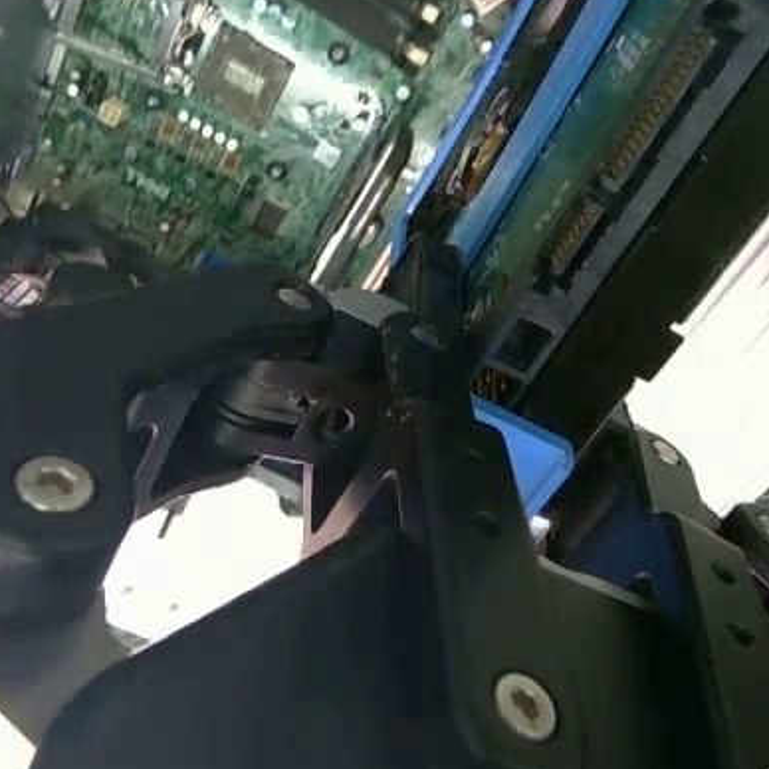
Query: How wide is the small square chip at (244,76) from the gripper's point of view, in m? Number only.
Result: 0.041
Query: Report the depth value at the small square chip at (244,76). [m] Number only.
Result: 0.415
